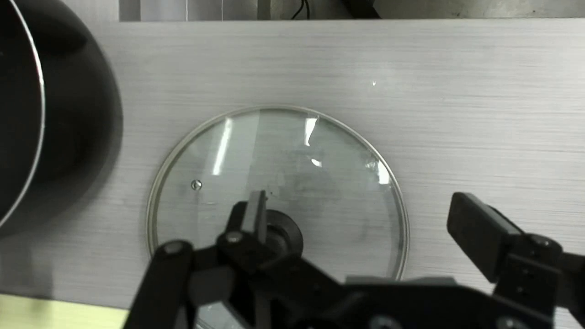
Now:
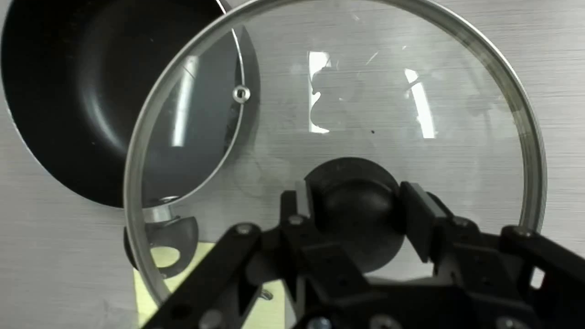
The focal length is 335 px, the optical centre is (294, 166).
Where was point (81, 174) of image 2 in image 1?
out of view
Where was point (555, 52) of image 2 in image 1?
[455, 96]
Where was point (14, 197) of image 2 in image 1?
out of view
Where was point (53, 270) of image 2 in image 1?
out of view
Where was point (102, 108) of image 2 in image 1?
out of view
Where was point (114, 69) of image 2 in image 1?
out of view
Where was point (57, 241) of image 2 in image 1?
out of view
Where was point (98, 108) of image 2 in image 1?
out of view
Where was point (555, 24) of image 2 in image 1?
[454, 64]
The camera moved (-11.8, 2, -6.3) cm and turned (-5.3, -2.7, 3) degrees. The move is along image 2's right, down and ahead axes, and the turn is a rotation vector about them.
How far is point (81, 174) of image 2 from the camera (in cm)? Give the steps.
Match in image 1: out of view, so can't triangulate
Estimated depth ≈ 38.3 cm
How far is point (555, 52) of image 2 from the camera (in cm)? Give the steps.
Match in image 1: (455, 96)
Lens distortion: small
Without the rotation = (455, 96) rotated by (5.3, 2.7, -3) degrees = (474, 51)
Shift in x = 474 - 555 = -81 px
Pixels from centre = 474 - 294 = 180 px
Depth = (focal length × move right - pixels from centre × move ahead) / shift = (335 × (-11.8) - 180 × (-6.3)) / (-81) = (-3953 - (-1134)) / (-81) = -2819 / (-81) = 34.8 cm
